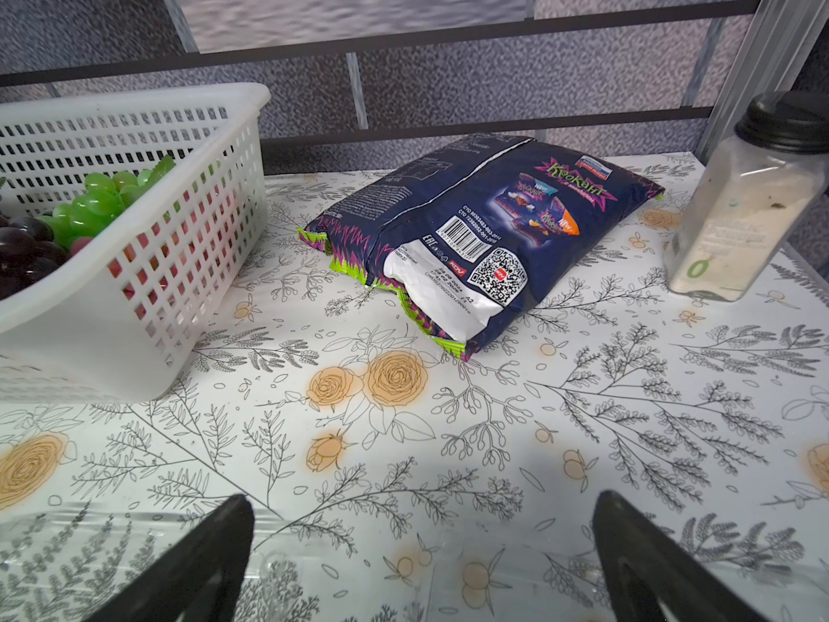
Advance the TCP 8 cm along its approach direction: would it remain short of the container at (768, 173)? (Y/N) Y
How far is the lid at (796, 122) laterally from where the fingertips are? right by 18.6 cm
How much more forward travel do the fingers need to be level with the lid at (796, 122)? ~13.3 cm
What's the approach distance from the fingertips to the white perforated plastic basket at (95, 335)? ~7.6 cm
How much should the hand move in the plane at right angles to the fingers to point right at the container at (768, 173)? right by 18.5 cm / up by 6.7 cm
